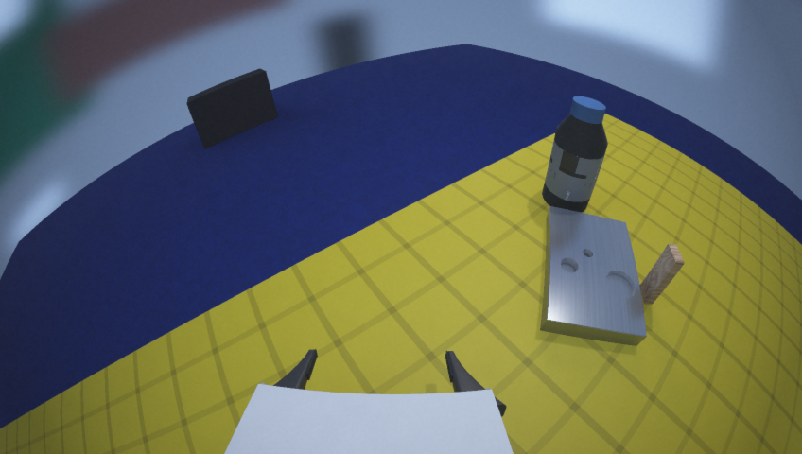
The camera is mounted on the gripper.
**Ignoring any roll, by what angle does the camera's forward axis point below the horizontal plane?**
43°.

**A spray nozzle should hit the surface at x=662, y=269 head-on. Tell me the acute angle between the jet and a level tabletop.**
0°.

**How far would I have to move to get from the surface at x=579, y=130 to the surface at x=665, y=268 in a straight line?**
5 inches.

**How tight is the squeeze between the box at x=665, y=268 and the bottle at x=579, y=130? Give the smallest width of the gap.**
4 inches.

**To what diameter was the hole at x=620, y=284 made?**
1 inch.

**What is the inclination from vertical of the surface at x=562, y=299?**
90°.

